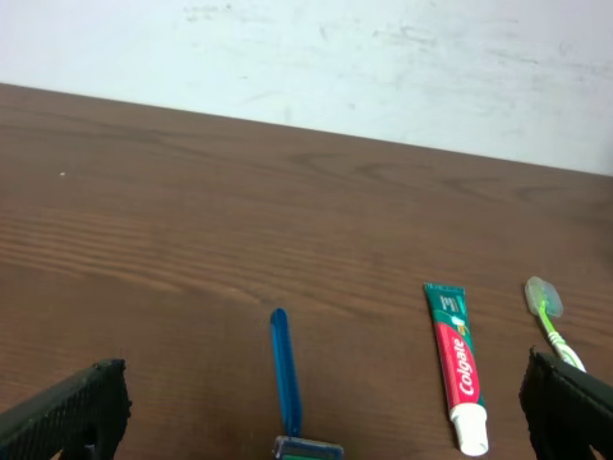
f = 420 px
How far ahead along the tool axis is the green toothbrush from the TCP? Round it.

21 cm

How far are the fingers' ends from the toothpaste tube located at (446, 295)? Round it.

27 cm

